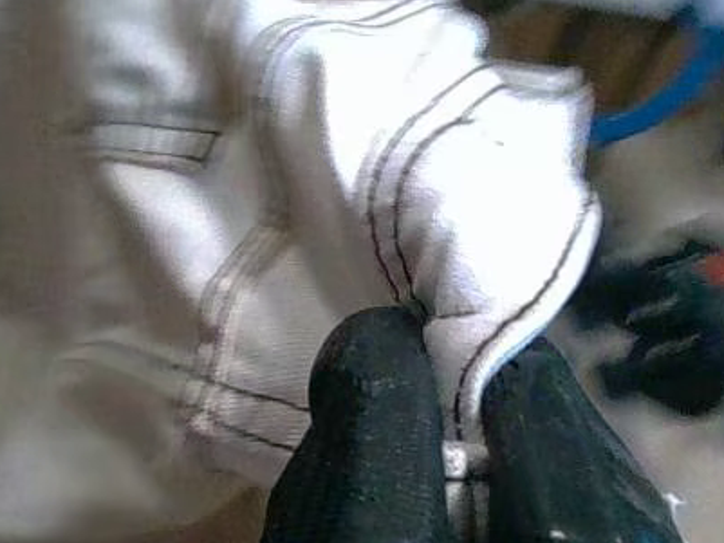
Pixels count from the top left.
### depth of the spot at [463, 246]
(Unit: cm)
8 cm

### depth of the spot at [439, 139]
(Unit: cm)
10 cm

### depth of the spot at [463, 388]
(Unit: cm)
7 cm

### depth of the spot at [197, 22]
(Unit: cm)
17 cm

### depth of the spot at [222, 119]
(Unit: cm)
16 cm

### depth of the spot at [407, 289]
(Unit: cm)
9 cm

